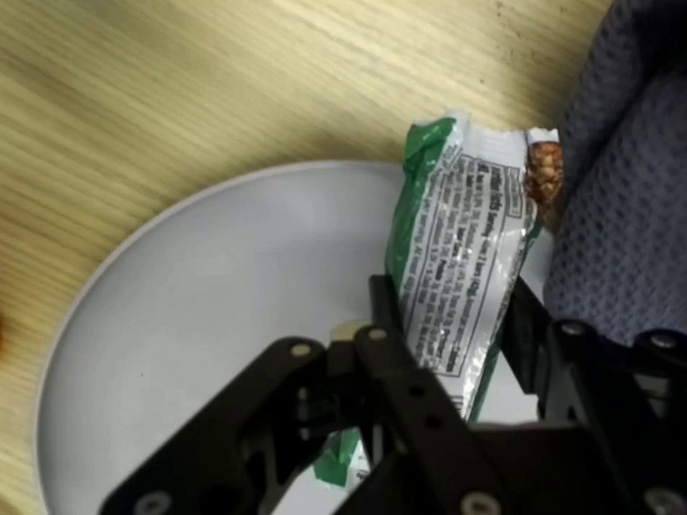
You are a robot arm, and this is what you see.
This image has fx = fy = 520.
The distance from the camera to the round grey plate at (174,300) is 22.5cm.
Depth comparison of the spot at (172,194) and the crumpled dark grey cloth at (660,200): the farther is the spot at (172,194).
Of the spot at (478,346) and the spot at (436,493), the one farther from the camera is the spot at (478,346).
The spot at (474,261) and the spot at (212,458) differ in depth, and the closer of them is the spot at (212,458).
